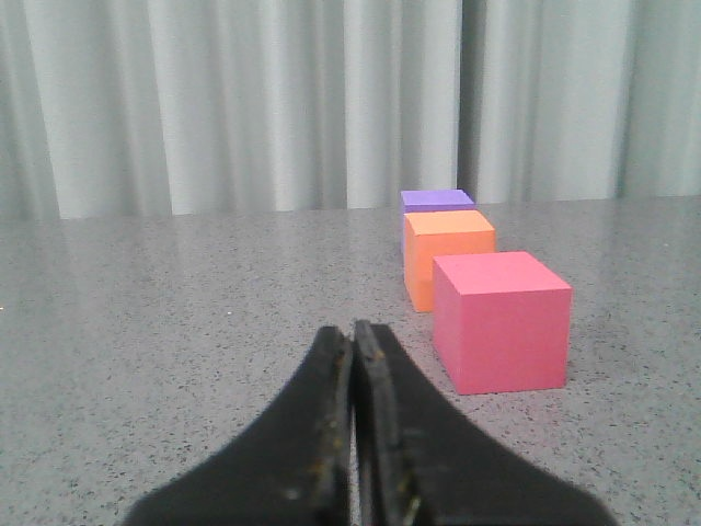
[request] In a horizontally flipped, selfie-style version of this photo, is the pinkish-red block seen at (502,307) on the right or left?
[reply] left
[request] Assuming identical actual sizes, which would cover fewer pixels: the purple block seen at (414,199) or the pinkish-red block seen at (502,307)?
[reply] the purple block
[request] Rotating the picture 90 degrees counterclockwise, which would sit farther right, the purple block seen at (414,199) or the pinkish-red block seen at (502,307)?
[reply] the pinkish-red block
